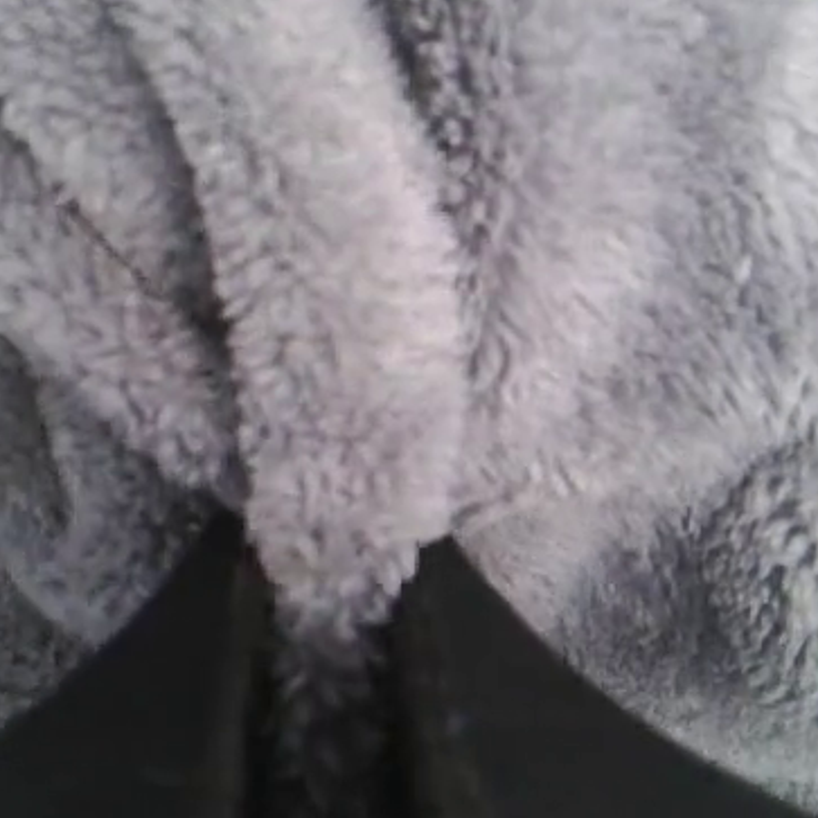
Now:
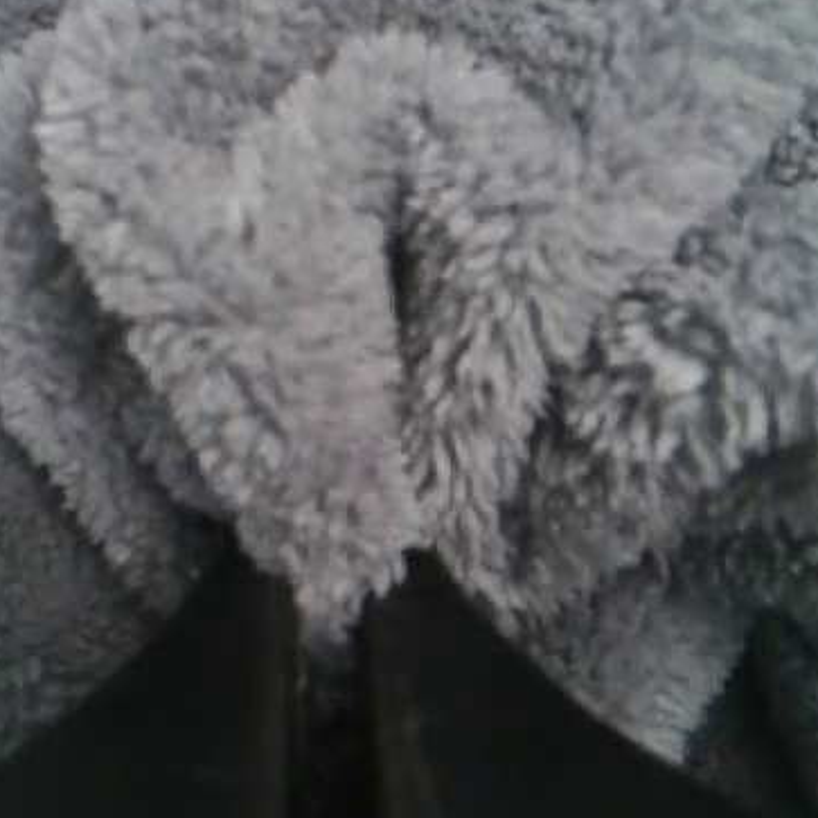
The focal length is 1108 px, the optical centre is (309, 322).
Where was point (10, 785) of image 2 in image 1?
on the gripper
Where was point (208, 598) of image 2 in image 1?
on the gripper
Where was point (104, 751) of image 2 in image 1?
on the gripper
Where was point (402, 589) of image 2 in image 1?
on the gripper
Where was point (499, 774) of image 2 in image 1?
on the gripper
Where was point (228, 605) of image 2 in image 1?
on the gripper
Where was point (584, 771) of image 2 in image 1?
on the gripper
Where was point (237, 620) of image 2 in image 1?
on the gripper
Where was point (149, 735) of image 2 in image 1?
on the gripper
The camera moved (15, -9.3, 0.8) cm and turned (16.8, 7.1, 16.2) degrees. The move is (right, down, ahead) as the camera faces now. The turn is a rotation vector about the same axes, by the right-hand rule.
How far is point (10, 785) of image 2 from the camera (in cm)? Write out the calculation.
Same point in image 1: it moves with the camera, so can't triangulate
Depth by eye ≈ 6.2 cm
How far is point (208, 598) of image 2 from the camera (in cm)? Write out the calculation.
Same point in image 1: it moves with the camera, so can't triangulate
Depth by eye ≈ 9.3 cm
